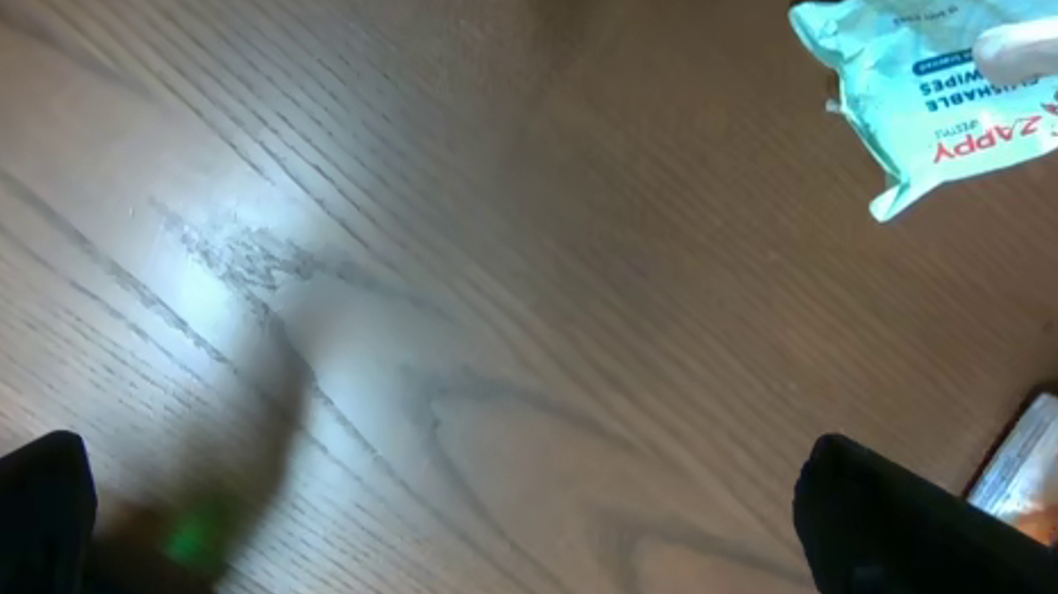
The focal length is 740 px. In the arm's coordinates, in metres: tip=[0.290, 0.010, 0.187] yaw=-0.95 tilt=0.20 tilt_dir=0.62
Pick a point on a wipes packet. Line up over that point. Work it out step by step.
Wipes packet: at (995, 53)
Where the gripper would land: (440, 171)
Error right in the image ≈ 0.180 m
Error up in the image ≈ 0.049 m
Image right, in the arm's axes = (cos(yaw), sin(yaw)) = (cos(-0.95), sin(-0.95)) = (0.582, -0.813)
Image up, in the arm's axes = (-sin(yaw), cos(yaw)) = (0.813, 0.582)
Move = error right × image right + error up × image up = 0.180 × (0.582, -0.813) + 0.049 × (0.813, 0.582) = (0.145, -0.118) m
Goal = tip + move = (0.290, 0.010) + (0.145, -0.118) = (0.435, -0.108) m
Distance to move = √(0.145² + (-0.118)²) = 0.187 m
Lined up before the move (within 0.02 m)? 0.187 ≥ 0.02, so no
